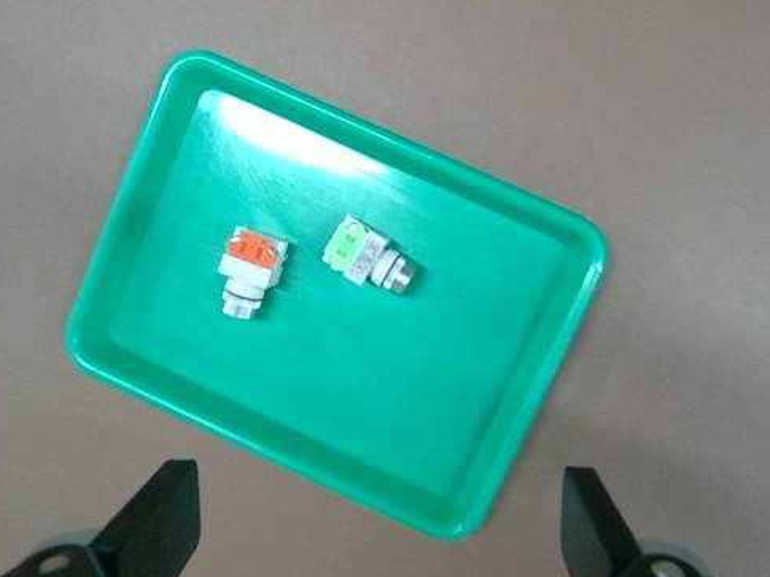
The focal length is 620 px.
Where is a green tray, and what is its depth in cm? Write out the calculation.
Position in the image: (400, 401)
Endpoints: (114, 202), (545, 393)
Size in pixels = sqrt((545 - 114)**2 + (393 - 202)**2) = 471 px
Physical size ~ 33.7 cm
Depth = focal length * physical size / size in pixels = 620 * 33.7 / 471 = 44.4 cm
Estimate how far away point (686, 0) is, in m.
0.426
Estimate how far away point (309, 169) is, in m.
0.454
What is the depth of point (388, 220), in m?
0.453
